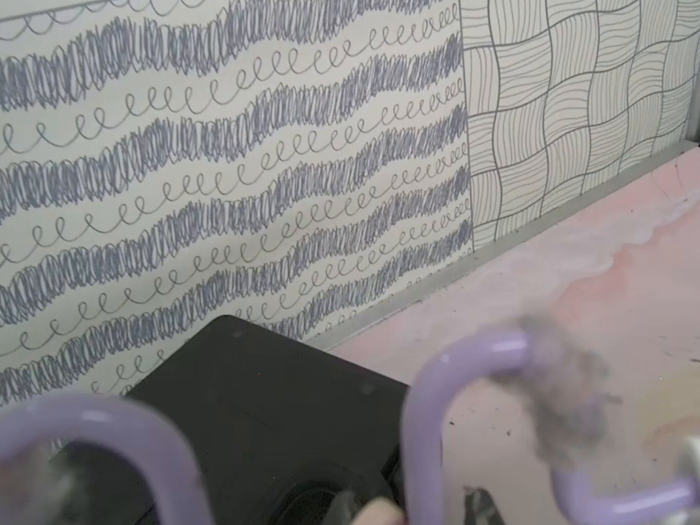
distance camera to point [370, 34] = 35.5 cm.
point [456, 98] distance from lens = 41.1 cm.
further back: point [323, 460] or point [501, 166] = Point [501, 166].
